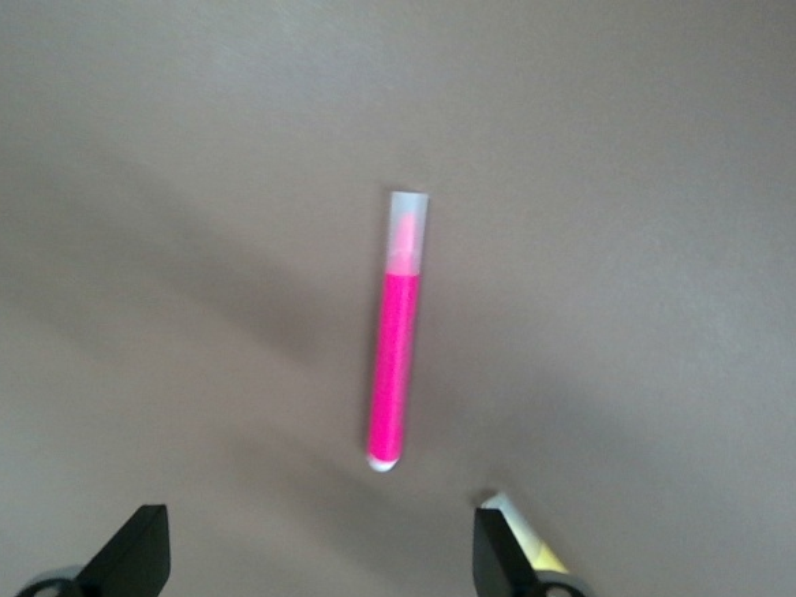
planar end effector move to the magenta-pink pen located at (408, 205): right: 31 millimeters, up: 105 millimeters
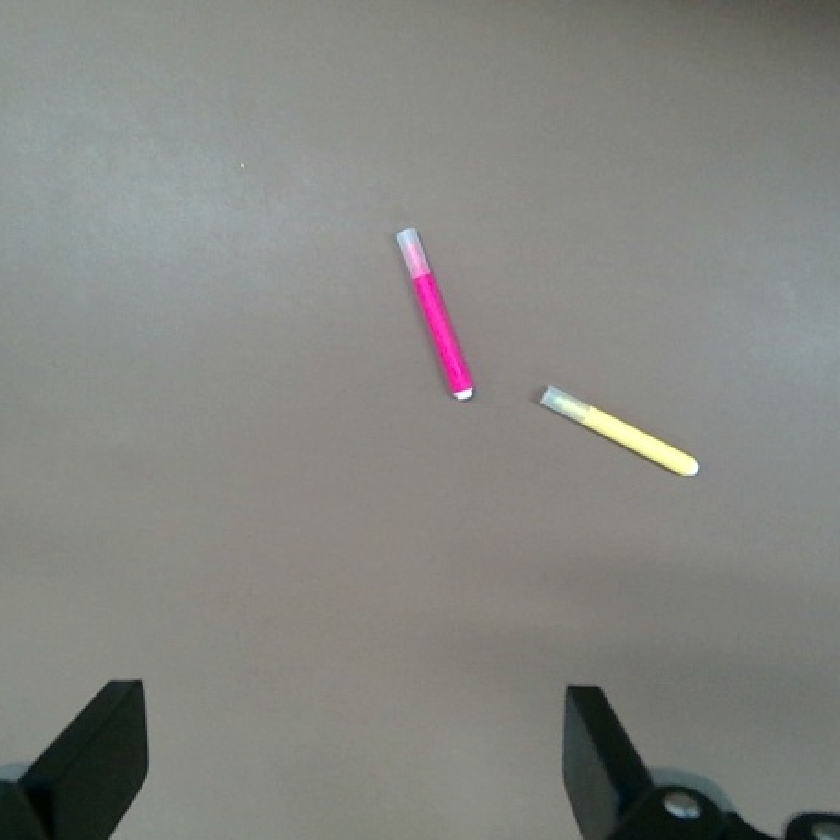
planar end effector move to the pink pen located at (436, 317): right: 34 millimeters, up: 111 millimeters
